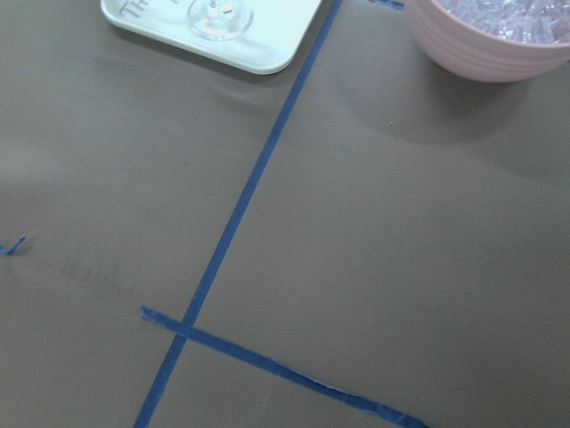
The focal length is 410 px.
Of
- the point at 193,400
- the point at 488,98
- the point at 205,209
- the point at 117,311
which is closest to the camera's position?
the point at 193,400

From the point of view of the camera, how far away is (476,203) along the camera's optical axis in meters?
0.381

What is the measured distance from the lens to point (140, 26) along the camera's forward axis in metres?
0.434

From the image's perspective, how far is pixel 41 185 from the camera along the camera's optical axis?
37.5cm

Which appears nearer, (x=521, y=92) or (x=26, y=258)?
(x=26, y=258)

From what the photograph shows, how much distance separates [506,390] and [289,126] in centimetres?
29.2

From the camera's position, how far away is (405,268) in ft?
1.166

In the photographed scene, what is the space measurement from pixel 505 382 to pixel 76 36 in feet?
1.712

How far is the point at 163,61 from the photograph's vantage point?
0.430 meters

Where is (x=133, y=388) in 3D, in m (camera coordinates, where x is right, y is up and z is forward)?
(-0.116, -0.131, 0.316)

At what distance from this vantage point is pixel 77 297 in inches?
13.36

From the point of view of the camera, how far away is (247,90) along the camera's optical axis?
42.0 cm

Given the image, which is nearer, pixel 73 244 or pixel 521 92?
pixel 73 244

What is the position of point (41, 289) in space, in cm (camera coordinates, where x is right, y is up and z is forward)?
(-20.1, -6.0, 34.1)

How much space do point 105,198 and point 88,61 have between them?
160 mm

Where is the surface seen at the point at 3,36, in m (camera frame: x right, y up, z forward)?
(-0.300, 0.192, 0.437)

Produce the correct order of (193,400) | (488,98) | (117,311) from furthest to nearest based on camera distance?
(488,98)
(117,311)
(193,400)

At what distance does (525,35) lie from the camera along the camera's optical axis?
0.366 metres

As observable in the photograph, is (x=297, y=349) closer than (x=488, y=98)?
Yes

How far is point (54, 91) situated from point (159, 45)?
0.115 metres

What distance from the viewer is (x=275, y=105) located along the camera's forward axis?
414mm

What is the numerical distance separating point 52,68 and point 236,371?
1.156 ft

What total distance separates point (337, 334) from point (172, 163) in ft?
0.698
